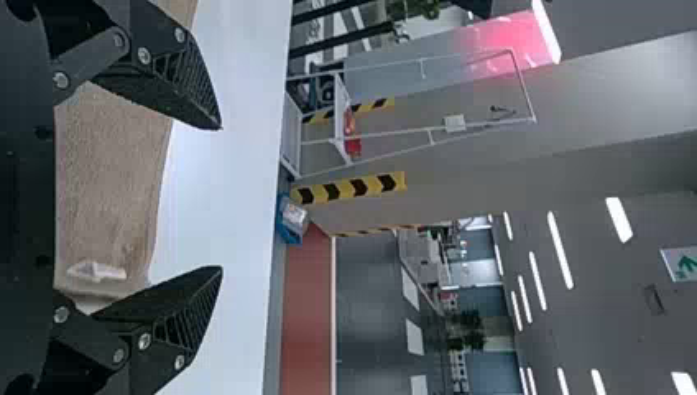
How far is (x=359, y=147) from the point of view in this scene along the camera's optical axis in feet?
7.426

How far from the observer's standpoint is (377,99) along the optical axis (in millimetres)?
2617

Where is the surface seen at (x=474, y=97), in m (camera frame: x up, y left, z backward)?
(0.655, -0.804, -2.378)

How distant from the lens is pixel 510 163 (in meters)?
2.114

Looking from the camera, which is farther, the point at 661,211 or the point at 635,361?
the point at 635,361

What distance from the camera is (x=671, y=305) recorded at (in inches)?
116.63

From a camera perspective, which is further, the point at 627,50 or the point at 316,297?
the point at 316,297

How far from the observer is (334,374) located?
282.7cm

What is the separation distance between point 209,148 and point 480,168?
1.981 meters

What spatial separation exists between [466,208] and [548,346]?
7.108 m

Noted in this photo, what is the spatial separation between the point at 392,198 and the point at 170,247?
7.170 feet

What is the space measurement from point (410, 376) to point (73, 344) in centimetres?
654.0

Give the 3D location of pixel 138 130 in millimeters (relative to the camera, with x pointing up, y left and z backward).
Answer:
(58, 192, -316)

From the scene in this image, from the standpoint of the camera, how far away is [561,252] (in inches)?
225.95

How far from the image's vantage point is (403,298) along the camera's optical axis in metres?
6.513

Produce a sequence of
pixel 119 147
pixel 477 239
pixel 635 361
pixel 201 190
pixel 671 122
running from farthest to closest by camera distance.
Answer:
pixel 477 239 > pixel 635 361 > pixel 671 122 > pixel 201 190 > pixel 119 147

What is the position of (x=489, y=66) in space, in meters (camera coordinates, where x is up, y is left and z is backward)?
(0.891, -0.932, -2.449)

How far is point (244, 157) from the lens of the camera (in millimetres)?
489

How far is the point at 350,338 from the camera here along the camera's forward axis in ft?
11.088

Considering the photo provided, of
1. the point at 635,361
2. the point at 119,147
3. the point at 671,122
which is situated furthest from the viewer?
the point at 635,361

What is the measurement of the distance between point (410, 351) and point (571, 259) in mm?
3046

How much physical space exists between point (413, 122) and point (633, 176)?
4.756 ft

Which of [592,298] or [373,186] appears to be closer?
[373,186]
